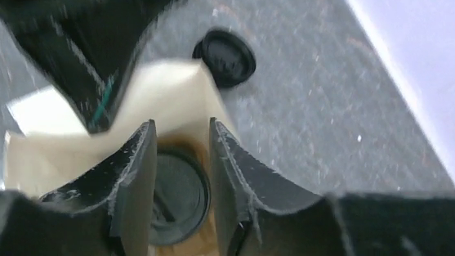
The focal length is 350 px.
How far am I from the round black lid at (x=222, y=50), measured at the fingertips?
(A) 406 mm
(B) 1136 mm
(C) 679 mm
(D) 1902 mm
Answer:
(A) 406 mm
